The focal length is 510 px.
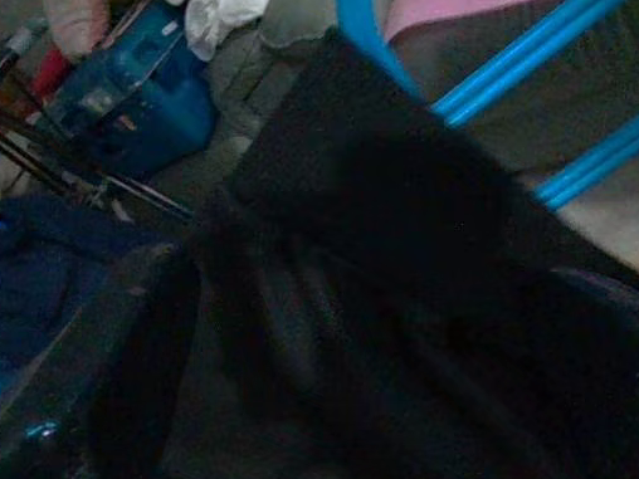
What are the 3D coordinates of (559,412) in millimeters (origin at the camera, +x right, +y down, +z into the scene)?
(43, 31, 89)

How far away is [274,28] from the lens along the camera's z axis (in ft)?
2.948

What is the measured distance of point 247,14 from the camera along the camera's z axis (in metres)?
0.936

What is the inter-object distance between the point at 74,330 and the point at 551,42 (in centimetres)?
13.5

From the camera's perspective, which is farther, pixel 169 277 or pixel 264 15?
pixel 264 15

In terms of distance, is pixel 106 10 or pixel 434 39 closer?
pixel 434 39

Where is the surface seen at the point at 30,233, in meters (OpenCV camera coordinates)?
(-0.400, -0.008, 0.706)

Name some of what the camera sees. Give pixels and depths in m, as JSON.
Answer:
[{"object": "black cloth", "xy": [399, 327], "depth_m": 0.120}]

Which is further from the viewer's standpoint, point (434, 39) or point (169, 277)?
point (434, 39)

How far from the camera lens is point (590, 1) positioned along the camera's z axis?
140 millimetres

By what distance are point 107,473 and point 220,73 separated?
3.426 feet

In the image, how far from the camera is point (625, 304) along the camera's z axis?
0.077 m

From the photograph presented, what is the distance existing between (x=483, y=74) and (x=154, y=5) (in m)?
1.140

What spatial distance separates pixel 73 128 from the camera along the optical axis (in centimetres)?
124.2

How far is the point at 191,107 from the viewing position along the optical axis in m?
1.124

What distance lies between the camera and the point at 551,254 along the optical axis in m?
0.111

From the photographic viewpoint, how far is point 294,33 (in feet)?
2.896
